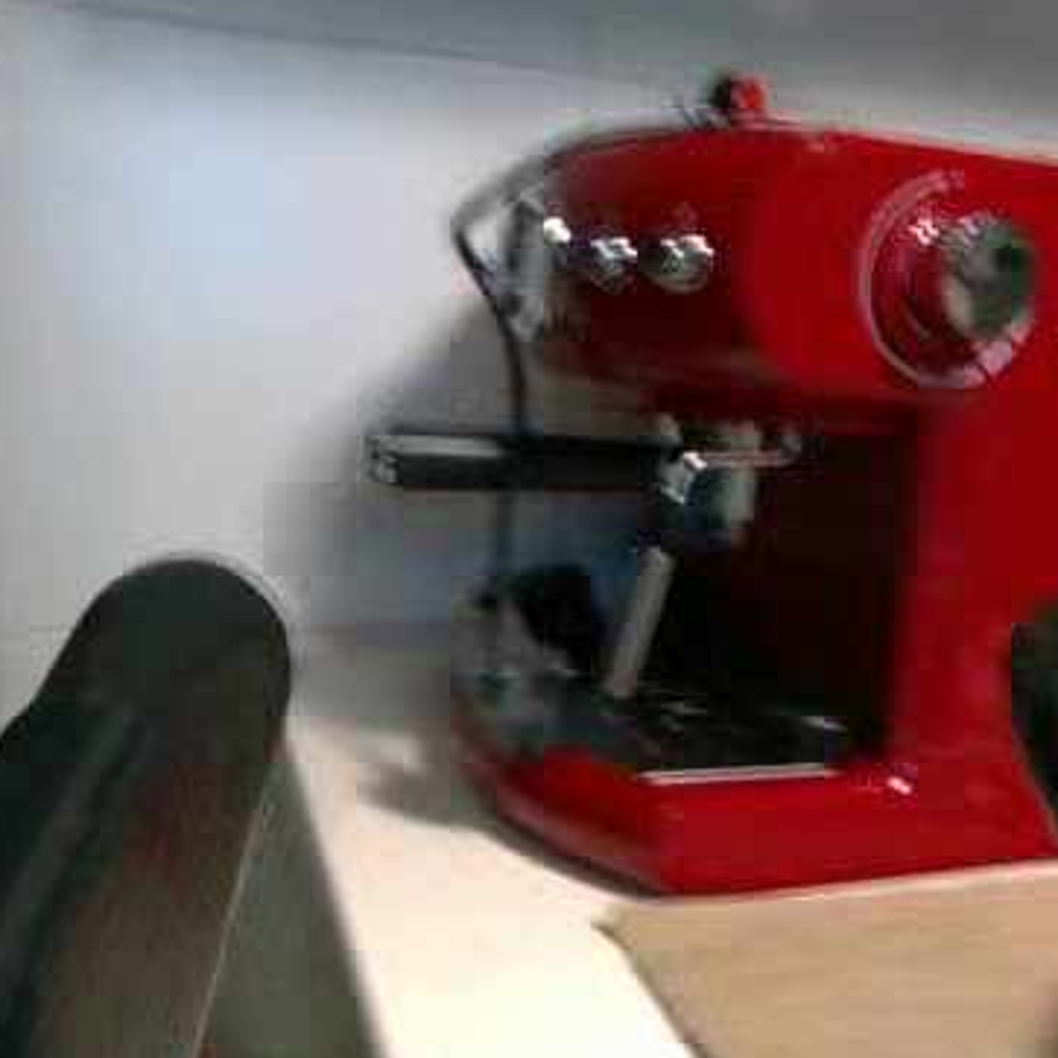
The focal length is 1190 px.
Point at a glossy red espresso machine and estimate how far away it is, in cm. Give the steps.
Pixel: (889, 352)
Endpoints: (669, 888), (838, 130)
Size in the image = √((838 - 669)² + (888 - 130)²) = 777 px
Actual size ≈ 26.4 cm
Depth = focal length · actual size / size in the image = 1190 · 26.4 / 777 = 40.4 cm
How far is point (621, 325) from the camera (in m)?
0.435
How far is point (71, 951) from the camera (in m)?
0.060
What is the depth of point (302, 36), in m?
0.546
